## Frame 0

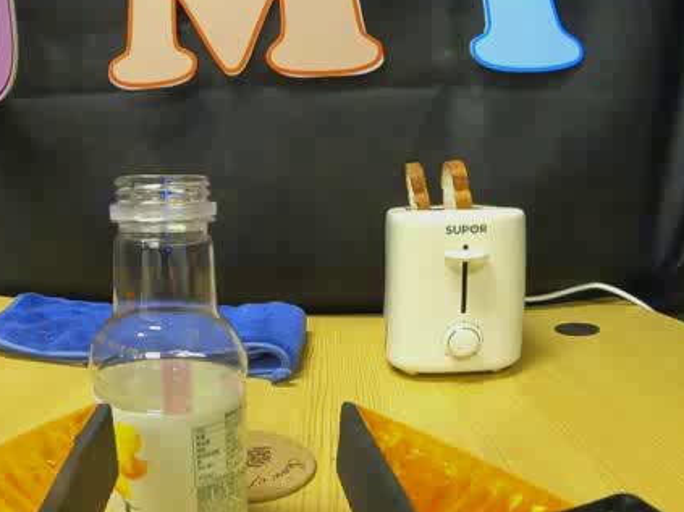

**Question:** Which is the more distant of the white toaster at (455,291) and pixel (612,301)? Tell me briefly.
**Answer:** Looks like pixel (612,301).

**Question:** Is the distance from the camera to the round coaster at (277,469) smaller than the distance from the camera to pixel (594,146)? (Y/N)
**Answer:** Y

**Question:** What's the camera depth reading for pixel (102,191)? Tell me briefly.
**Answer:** Its depth is about 0.646 m.

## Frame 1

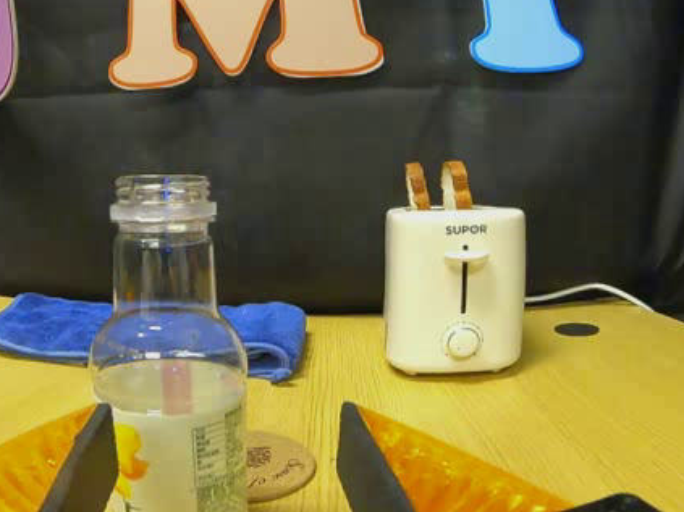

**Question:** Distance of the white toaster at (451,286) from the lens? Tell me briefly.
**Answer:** The depth is 0.415 m.

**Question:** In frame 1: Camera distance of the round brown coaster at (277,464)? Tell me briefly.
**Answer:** Its depth is about 0.284 m.

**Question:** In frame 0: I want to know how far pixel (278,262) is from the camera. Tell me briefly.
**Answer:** Close to 0.651 m.

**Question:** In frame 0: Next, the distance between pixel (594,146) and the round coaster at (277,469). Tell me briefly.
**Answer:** About 0.560 m, straight-line.

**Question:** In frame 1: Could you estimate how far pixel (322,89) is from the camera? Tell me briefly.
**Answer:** Estimated at 0.603 m.

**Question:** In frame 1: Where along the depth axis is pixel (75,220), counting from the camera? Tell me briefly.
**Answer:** That's 0.658 m.

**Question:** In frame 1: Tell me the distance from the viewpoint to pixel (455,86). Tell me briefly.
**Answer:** That's 0.594 m.

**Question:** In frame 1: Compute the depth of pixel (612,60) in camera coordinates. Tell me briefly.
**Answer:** It's 0.566 m away.

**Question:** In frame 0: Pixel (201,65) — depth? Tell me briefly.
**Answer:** Roughly 0.600 m from the viewpoint.

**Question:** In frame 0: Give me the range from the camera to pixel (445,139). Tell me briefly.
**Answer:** Somewhere near 0.609 m.

